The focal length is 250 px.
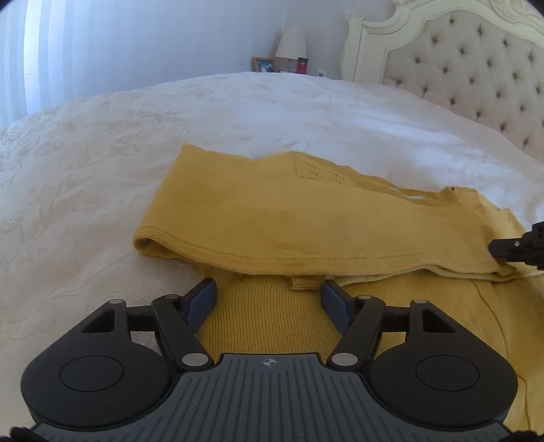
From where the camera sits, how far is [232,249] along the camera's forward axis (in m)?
0.135

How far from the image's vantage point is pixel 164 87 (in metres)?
0.467

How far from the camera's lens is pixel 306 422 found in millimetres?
40

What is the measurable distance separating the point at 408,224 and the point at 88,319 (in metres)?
0.212

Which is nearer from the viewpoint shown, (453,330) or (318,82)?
(453,330)

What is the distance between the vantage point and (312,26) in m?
1.230

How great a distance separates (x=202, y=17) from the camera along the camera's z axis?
959 mm

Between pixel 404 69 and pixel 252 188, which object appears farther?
pixel 404 69

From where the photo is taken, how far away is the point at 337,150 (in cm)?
30.2

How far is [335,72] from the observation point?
1311 millimetres

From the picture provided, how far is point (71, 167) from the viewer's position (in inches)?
8.49

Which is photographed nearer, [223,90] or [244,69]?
[223,90]

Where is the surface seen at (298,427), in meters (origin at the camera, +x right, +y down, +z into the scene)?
(0.006, 0.040, 0.039)

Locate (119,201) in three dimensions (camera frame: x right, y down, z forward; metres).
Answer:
(-0.120, -0.021, 0.178)

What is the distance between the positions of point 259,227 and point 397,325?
0.095 m

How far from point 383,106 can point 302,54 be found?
0.973 meters

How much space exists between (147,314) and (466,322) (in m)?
0.178
